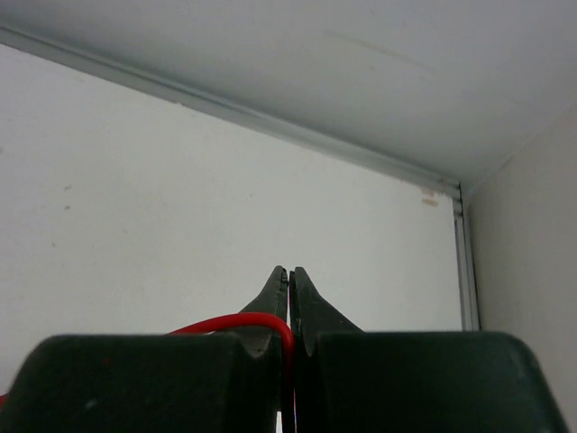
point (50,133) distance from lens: 44.1 centimetres
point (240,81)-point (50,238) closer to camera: point (50,238)
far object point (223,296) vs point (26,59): point (26,59)
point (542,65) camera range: 46.2 centimetres
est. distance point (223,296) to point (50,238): 19.8 centimetres
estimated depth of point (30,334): 34.0 centimetres
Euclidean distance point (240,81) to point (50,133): 27.3 centimetres
